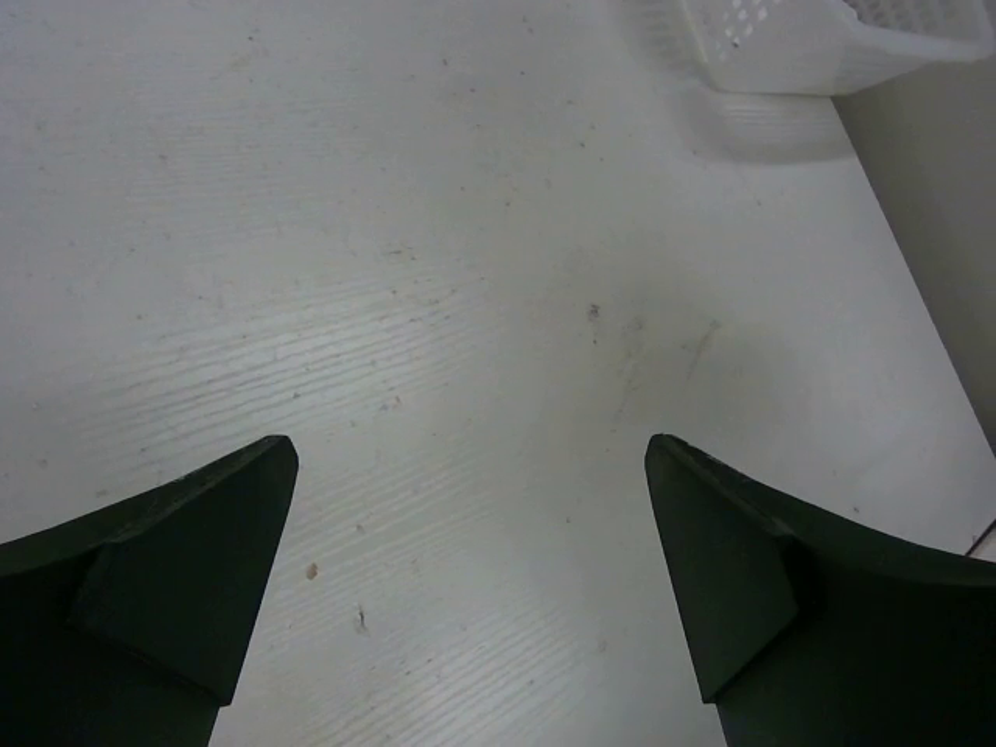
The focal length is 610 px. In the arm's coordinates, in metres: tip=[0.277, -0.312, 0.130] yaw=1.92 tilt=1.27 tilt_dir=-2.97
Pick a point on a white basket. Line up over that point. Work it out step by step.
White basket: at (825, 47)
Spot straight below the gripper: (335, 506)
Error right in the picture ~ 0.269 m
Error up in the picture ~ 0.297 m
Picture right, in the arm's axes = (cos(yaw), sin(yaw)) = (cos(1.92), sin(1.92)) = (-0.342, 0.940)
Picture up, in the arm's axes = (-sin(yaw), cos(yaw)) = (-0.940, -0.342)
Move = error right * picture right + error up * picture up = 0.269 * (-0.342, 0.940) + 0.297 * (-0.940, -0.342) = (-0.371, 0.151) m
Target = tip + move = (0.277, -0.312) + (-0.371, 0.151) = (-0.094, -0.161) m
Length of the move = sqrt((-0.371)**2 + 0.151**2) = 0.401 m
Already lined up (within 0.02 m)? 0.401 >= 0.02, so no
